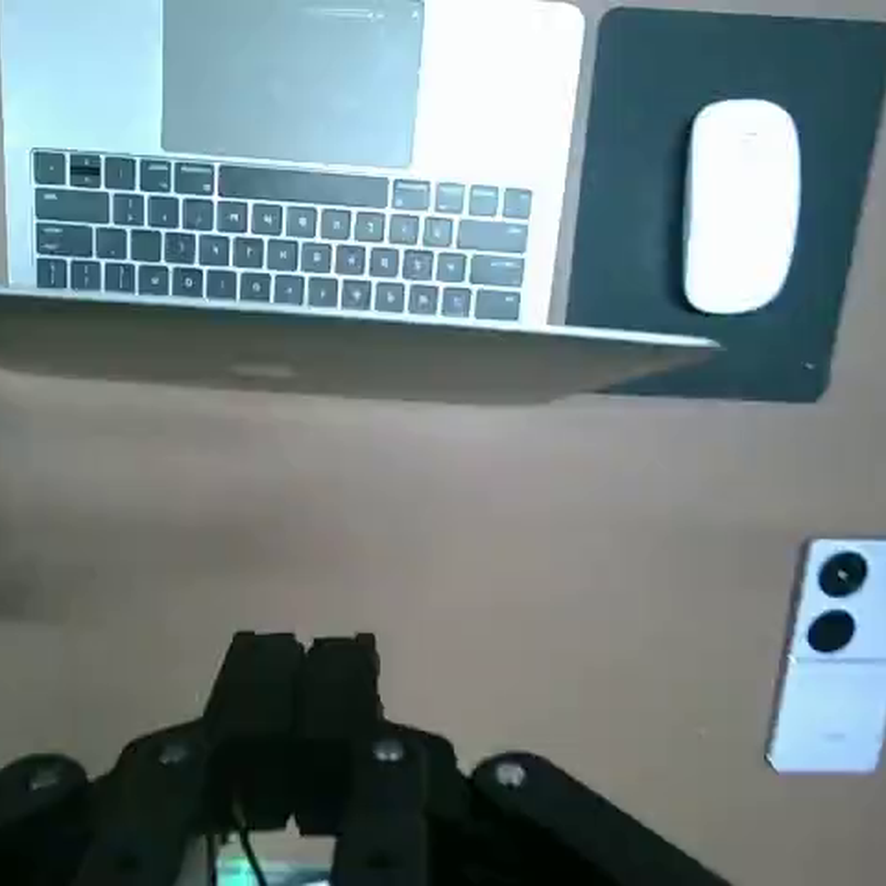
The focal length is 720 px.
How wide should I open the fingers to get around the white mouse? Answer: ~59 millimetres
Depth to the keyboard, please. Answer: ~395 millimetres
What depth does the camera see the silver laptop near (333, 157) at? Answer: ~389 millimetres
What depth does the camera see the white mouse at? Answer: ~379 millimetres
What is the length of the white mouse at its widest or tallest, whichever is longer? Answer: ~112 millimetres
